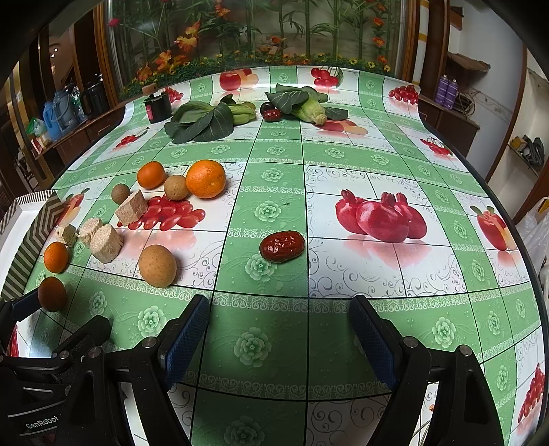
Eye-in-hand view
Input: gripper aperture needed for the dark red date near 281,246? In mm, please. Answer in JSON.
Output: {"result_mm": 18}
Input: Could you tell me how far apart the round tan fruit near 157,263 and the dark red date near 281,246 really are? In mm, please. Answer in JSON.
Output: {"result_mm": 76}
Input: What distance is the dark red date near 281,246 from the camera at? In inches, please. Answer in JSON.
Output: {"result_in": 5.0}
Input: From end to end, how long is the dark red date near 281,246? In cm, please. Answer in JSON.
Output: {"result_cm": 2.8}
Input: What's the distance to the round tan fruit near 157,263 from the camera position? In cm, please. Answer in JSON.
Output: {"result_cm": 11.2}
